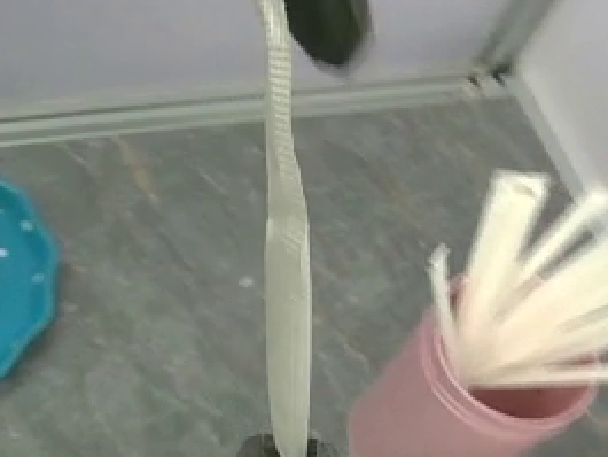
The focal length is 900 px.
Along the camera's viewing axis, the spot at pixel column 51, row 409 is 57.6 cm out.
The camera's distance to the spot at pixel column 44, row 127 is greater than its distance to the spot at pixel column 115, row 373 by 11.3 cm.
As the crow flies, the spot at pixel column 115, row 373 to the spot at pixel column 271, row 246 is 50.9 cm.
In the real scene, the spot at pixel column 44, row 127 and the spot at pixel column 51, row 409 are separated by 24.4 cm, point to point.
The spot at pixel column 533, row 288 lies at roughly 54.3 cm from the camera.
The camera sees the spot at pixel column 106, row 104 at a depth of 77.4 cm.
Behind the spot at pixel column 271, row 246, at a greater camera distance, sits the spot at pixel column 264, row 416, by 49.6 cm.
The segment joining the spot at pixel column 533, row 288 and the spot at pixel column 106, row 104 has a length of 40.7 cm.
